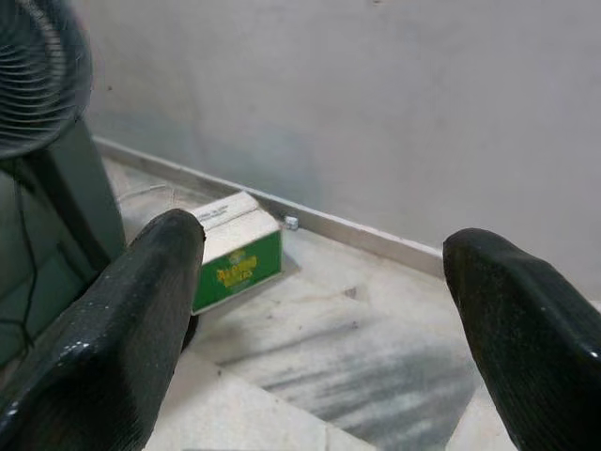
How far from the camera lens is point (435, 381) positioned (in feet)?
2.734

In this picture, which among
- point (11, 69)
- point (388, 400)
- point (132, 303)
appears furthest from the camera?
point (388, 400)

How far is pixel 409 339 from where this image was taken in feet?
2.948

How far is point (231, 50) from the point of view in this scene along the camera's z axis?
90.9cm

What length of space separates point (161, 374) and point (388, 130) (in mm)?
846

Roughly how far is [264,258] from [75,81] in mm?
587

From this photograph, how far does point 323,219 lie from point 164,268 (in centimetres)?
103.1

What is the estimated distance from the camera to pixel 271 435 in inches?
30.06

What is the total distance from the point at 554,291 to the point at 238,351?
0.887 metres

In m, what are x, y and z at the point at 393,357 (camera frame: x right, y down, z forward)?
(0.213, 0.307, 0.869)

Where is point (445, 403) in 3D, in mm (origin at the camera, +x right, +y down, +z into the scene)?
(307, 382, 803)

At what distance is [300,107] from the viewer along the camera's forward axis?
3.011ft

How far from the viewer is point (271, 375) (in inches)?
33.26

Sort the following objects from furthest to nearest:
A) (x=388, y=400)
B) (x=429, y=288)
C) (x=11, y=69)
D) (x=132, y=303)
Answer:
(x=429, y=288), (x=388, y=400), (x=11, y=69), (x=132, y=303)

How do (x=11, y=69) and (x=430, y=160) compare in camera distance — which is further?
(x=430, y=160)

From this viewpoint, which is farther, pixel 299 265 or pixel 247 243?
pixel 299 265

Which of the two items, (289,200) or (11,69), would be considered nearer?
(11,69)

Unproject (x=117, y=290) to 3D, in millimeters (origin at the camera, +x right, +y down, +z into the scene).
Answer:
(-31, 11, 64)

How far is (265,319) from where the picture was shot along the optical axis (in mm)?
940

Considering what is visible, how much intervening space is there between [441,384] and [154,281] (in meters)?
0.899

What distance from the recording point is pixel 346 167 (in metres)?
0.961

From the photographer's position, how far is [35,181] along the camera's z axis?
727 millimetres

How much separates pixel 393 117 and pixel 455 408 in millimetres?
636
